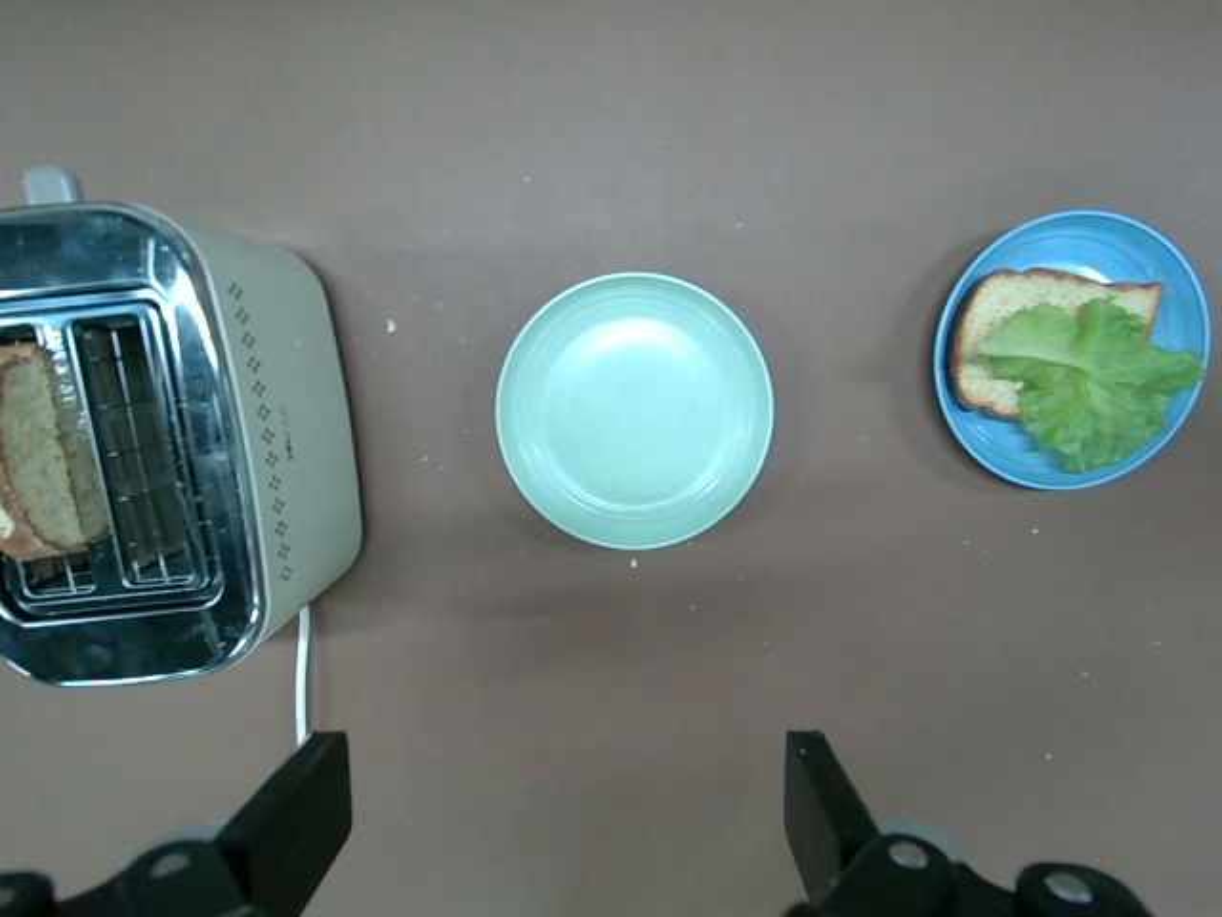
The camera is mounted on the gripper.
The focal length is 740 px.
how far the toaster at (188, 335) from the leaf at (1100, 383)
22.3 inches
how wide the plate at (634, 392) is?
7.8 inches
Camera distance of the bread at (52, 501)?
14.1 inches
Say which is nearer to the lens: the plate at (634, 392) or the toaster at (188, 335).
the toaster
